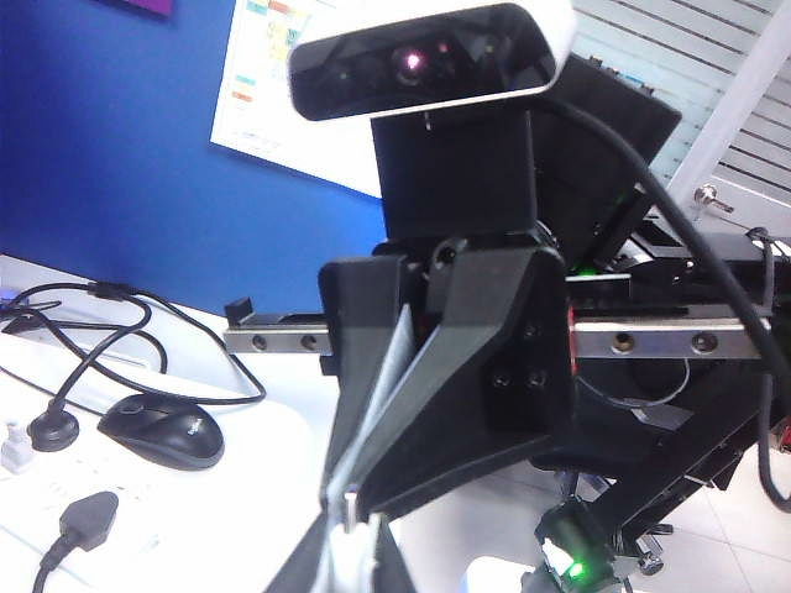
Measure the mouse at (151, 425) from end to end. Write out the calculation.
Physical size ≈ 10.5 cm
Edge pixels: (107, 410), (222, 449)
Apparent size = √((222 − 107)² + (449 − 410)²) = 121 px
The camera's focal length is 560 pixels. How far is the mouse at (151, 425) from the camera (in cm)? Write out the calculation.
Depth = focal length × physical size ÷ apparent size = 560 × 10.5 ÷ 121 = 48.6 cm
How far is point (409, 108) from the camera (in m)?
0.152
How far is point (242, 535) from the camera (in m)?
0.472
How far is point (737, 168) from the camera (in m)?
1.917
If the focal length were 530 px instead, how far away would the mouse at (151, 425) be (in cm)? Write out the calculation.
Depth = focal length × physical size ÷ apparent size = 530 × 10.5 ÷ 121 = 46.0 cm
